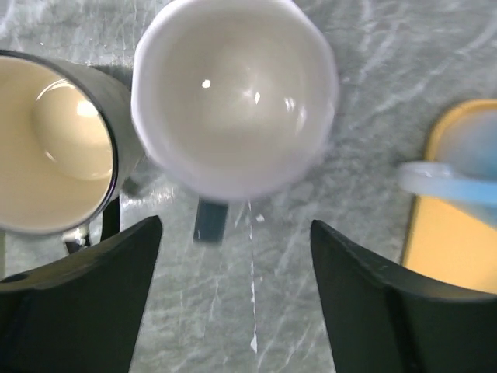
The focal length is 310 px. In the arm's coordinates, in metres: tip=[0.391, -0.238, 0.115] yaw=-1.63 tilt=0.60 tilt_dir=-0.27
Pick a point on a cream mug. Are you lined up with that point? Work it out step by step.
Cream mug: pixel (71, 148)
Where the gripper would land, going straight down: (223, 174)
Offset right in the picture ≈ -0.112 m
Offset up in the picture ≈ 0.023 m
Picture right, in the arm's axes = (cos(yaw), sin(yaw)) = (cos(-1.63), sin(-1.63)) = (-0.059, -0.998)
Picture up, in the arm's axes = (-sin(yaw), cos(yaw)) = (0.998, -0.059)
Move = offset right × picture right + offset up × picture up = -0.112 × (-0.059, -0.998) + 0.023 × (0.998, -0.059) = (0.030, 0.110) m
New position = tip + move = (0.391, -0.238) + (0.030, 0.110) = (0.421, -0.128) m
Length of the move = √(0.030² + 0.110²) = 0.114 m
Lined up (within 0.02 m)? 0.114 ≥ 0.02, so no
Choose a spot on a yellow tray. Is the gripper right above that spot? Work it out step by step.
Yellow tray: pixel (451, 248)
Where the gripper would land, going straight down: (223, 174)
Offset right in the picture ≈ 0.217 m
Offset up in the picture ≈ -0.077 m
Picture right, in the arm's axes = (cos(yaw), sin(yaw)) = (cos(-1.63), sin(-1.63)) = (-0.059, -0.998)
Picture up, in the arm's axes = (-sin(yaw), cos(yaw)) = (0.998, -0.059)
Move = offset right × picture right + offset up × picture up = 0.217 × (-0.059, -0.998) + (-0.077) × (0.998, -0.059) = (-0.090, -0.212) m
New position = tip + move = (0.391, -0.238) + (-0.090, -0.212) = (0.301, -0.450) m
Length of the move = √((-0.090)² + (-0.212)²) = 0.230 m
Lined up (within 0.02 m)? 0.230 ≥ 0.02, so no
